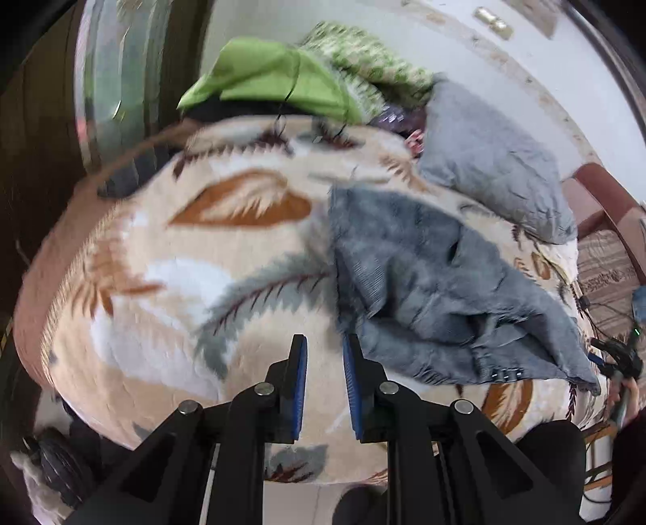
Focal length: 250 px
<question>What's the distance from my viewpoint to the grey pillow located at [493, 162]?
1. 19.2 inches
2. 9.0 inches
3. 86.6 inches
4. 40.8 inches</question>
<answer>1</answer>
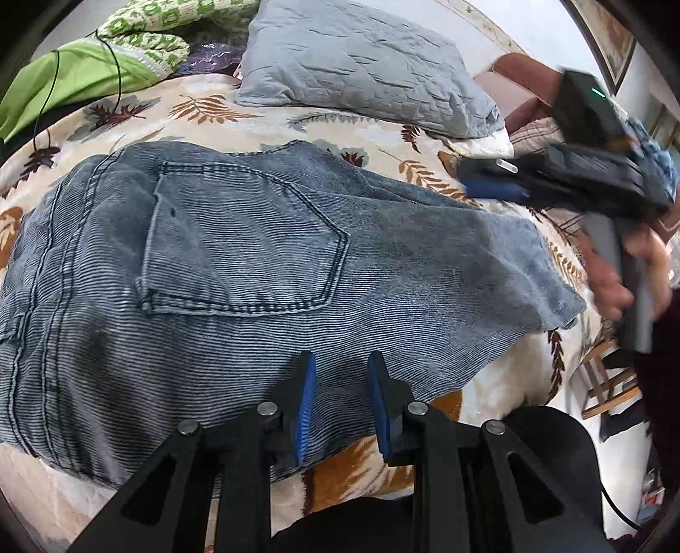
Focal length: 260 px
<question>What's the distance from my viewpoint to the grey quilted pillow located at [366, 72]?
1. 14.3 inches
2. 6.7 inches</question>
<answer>1</answer>
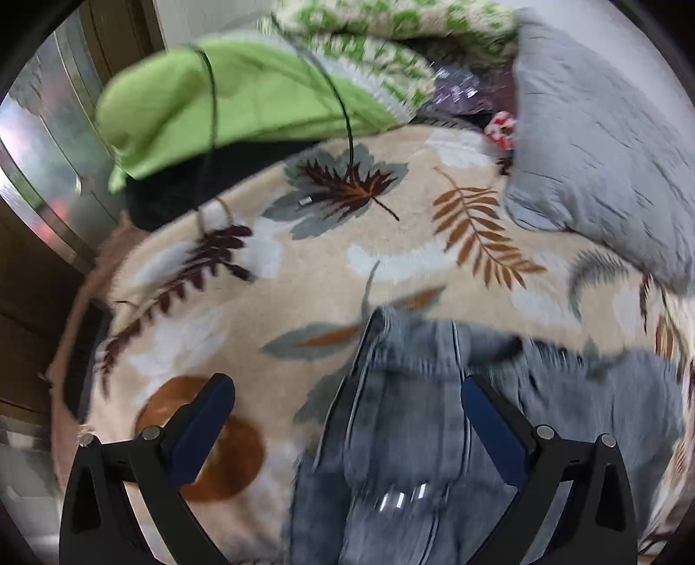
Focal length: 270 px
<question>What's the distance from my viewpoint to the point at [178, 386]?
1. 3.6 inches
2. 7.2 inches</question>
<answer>2</answer>
